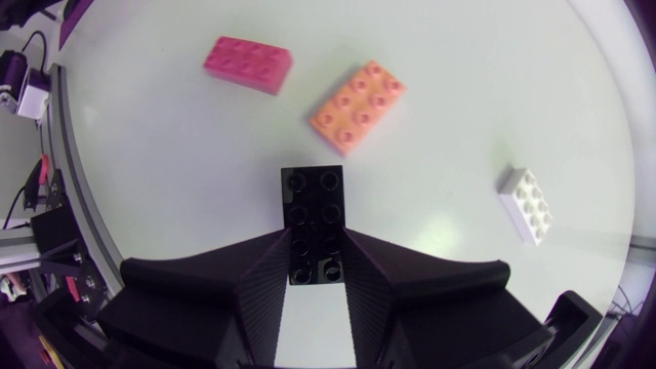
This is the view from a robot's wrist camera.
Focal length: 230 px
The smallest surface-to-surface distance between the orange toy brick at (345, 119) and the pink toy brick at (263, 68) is 34 millimeters.
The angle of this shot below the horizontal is 89 degrees.
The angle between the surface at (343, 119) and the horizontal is 3 degrees.
